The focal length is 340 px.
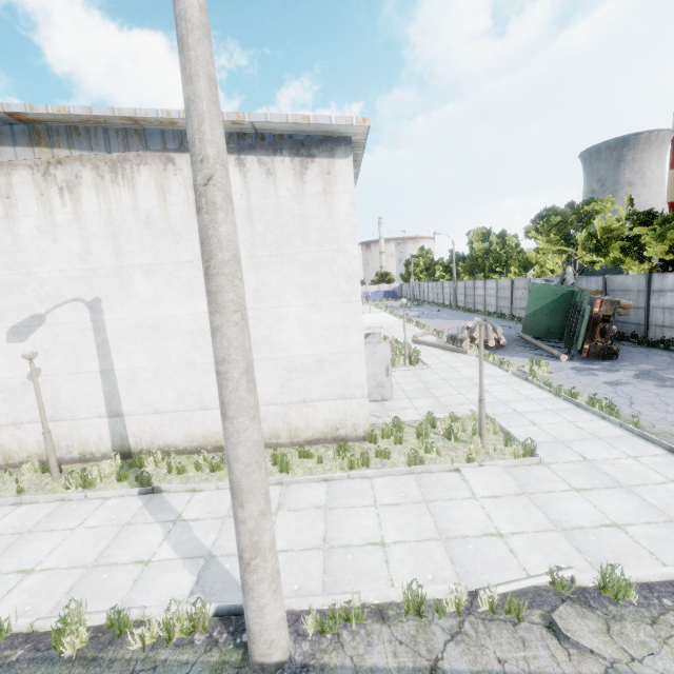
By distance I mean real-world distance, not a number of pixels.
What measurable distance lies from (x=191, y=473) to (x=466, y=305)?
139 feet

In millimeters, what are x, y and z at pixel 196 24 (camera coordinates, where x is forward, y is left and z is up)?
(3000, 1252, 2780)

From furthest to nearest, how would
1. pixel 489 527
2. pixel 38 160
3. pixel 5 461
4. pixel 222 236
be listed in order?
pixel 5 461
pixel 38 160
pixel 489 527
pixel 222 236

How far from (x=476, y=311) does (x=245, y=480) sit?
39.8m

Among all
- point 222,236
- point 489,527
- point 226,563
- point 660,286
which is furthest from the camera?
point 660,286

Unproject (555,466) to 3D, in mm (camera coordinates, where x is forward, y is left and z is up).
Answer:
(7621, -4942, -2917)

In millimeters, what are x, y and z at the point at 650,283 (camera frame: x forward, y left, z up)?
(18453, -17156, 2912)

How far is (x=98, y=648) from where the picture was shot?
4359 millimetres

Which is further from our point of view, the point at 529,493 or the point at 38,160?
the point at 38,160

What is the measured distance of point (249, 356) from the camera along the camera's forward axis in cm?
351

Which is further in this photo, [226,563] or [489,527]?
[489,527]

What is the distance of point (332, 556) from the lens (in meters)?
5.55

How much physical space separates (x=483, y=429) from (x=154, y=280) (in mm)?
9298

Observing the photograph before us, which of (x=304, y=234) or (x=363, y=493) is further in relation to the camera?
(x=304, y=234)

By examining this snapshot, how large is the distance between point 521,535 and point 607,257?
30.5 metres

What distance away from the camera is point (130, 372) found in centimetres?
911

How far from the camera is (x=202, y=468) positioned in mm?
8586

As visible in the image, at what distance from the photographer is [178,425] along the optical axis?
936 centimetres

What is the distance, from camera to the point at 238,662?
160 inches

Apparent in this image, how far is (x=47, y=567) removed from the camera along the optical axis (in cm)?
578

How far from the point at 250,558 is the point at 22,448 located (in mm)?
9710

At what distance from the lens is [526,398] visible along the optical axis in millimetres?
11781

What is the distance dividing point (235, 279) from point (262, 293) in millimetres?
5603
